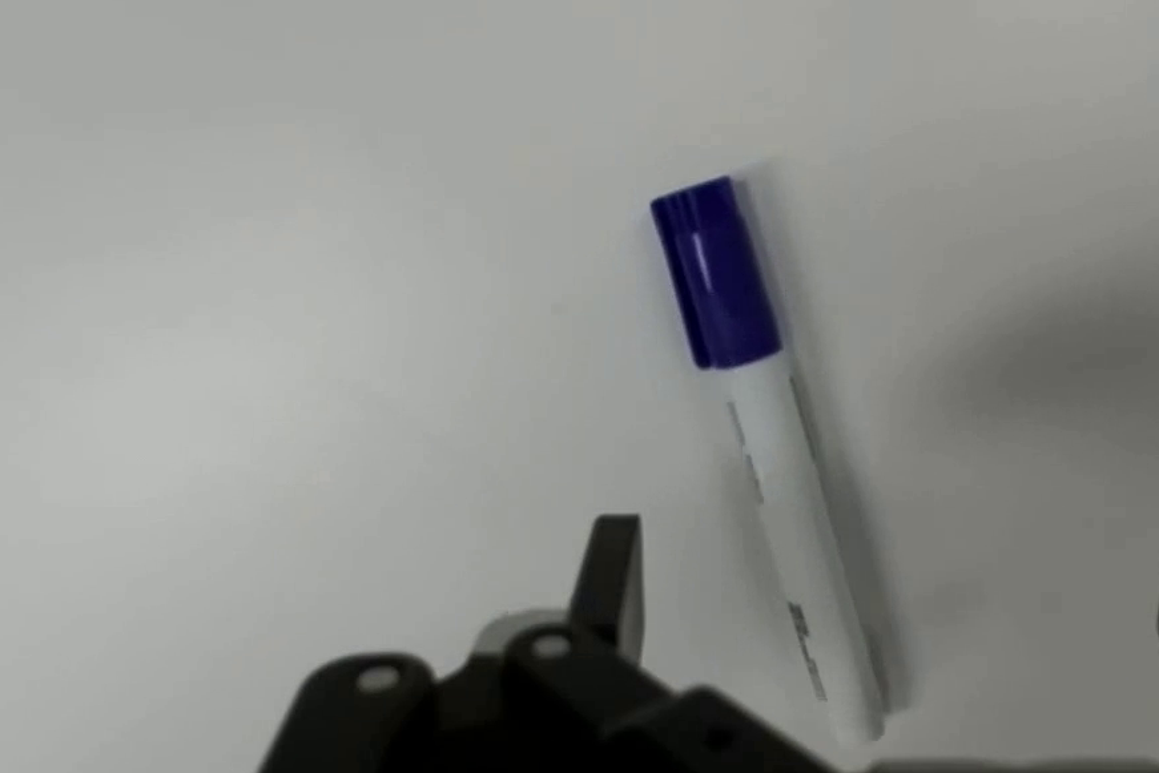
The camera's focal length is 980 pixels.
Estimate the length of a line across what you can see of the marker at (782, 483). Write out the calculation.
True size ≈ 13.2 cm
Opposite edges: (685, 189), (868, 740)
Apparent size = √((868 − 685)² + (740 − 189)²) = 581 px
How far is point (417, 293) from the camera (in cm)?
22.4
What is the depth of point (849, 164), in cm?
20.1
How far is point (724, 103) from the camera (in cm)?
20.1
